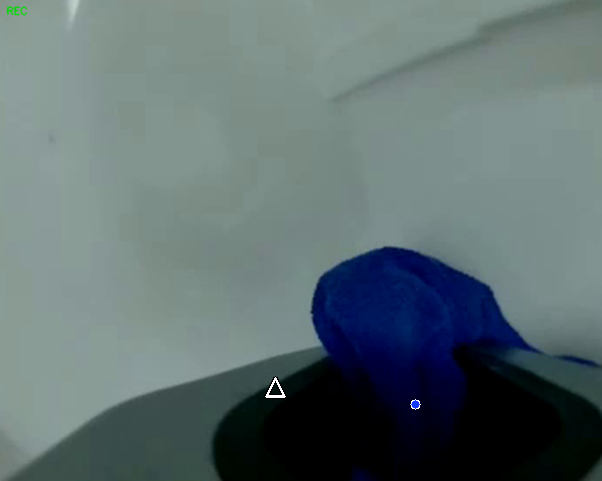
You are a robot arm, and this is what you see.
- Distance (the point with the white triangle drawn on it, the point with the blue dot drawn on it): 4 centimetres
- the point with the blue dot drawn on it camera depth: 6 centimetres
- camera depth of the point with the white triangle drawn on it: 6 centimetres
